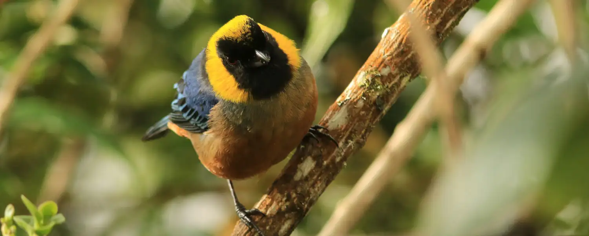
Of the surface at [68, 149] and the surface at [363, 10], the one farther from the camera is the surface at [68, 149].
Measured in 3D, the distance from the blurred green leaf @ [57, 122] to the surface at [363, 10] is 17 centimetres.
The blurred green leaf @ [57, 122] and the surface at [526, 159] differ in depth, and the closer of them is the surface at [526, 159].
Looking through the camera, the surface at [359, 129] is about 29 centimetres away.
